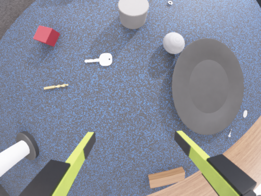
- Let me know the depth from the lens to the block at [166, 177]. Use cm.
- 23.7cm
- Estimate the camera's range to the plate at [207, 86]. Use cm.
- 23.2cm
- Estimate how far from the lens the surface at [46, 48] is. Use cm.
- 22.5cm
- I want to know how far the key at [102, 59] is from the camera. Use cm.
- 22.7cm
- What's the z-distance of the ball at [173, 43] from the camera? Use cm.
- 18.8cm
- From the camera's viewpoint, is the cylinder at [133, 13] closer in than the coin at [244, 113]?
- yes
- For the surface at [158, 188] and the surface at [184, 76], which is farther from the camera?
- the surface at [158, 188]
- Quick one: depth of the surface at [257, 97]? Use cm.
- 23.9cm
